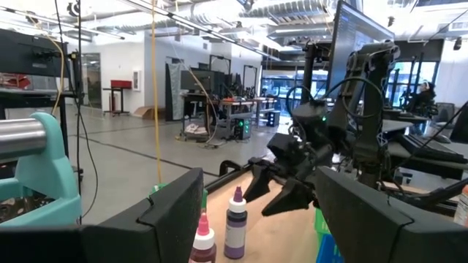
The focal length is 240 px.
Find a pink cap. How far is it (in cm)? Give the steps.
Location: (205, 231)
Opposite edges: (202, 235), (206, 214)
Apparent size = √((206 − 202)² + (235 − 214)²) = 21 px
True size ≈ 2.5 cm
Depth = focal length × true size / apparent size = 240 × 2.5 / 21 = 28.6 cm
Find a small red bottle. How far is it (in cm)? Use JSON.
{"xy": [203, 249], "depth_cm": 28.2}
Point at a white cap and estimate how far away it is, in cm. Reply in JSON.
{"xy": [236, 205], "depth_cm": 37.0}
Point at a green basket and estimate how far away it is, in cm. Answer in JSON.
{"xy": [320, 230], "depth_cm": 38.2}
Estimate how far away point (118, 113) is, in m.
6.508
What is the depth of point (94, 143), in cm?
406.7
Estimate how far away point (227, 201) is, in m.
0.583
